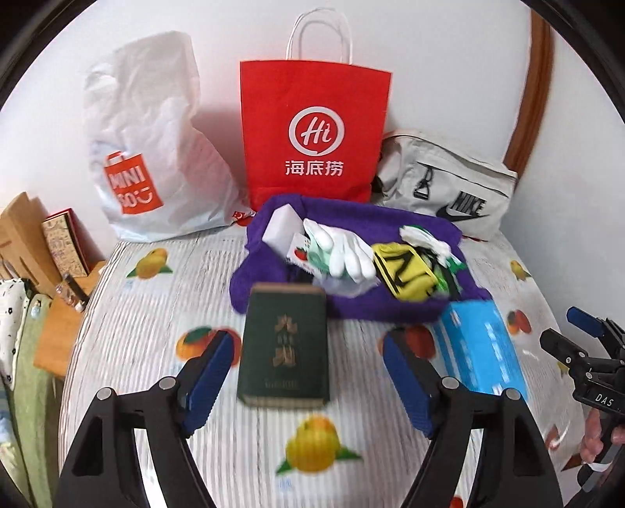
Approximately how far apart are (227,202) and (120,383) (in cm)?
32.4

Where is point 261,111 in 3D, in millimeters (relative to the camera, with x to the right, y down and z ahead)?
(-70, -235, 292)

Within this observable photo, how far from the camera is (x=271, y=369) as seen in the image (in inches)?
7.45

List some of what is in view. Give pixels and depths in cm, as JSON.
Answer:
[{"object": "white bag", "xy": [156, 156], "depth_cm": 23.1}, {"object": "purple cloth", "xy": [351, 301], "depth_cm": 27.4}, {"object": "sheet", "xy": [156, 312], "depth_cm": 27.6}, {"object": "yellow pouch", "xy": [402, 273], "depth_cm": 32.5}, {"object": "green box", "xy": [283, 347], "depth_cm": 20.3}, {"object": "red bag", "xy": [312, 132], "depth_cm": 32.7}]

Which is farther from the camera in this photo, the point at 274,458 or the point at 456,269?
the point at 456,269

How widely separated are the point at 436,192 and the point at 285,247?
0.986ft

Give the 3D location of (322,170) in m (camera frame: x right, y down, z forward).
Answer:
(0.024, -0.170, 0.381)

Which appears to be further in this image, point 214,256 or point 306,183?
point 306,183

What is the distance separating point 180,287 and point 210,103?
342 millimetres

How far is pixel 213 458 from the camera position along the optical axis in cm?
17.3

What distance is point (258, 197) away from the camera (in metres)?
0.411

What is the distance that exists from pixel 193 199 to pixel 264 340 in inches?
9.27

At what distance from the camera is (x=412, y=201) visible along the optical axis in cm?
40.6

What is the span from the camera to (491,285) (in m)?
0.357

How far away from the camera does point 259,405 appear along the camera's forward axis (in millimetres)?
202

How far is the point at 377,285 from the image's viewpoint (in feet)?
1.066

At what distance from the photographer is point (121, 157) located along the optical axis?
21.3 centimetres

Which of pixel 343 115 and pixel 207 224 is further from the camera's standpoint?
pixel 207 224
